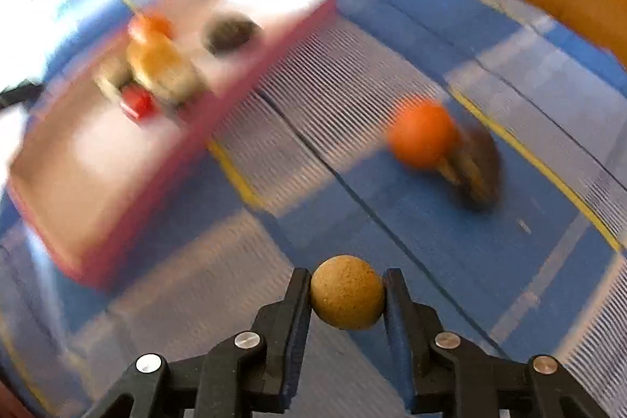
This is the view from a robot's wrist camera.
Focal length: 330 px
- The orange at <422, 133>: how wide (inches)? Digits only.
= 1.5
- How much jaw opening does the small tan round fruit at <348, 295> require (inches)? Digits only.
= 1.0
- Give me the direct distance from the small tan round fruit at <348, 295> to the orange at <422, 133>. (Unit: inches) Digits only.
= 3.9
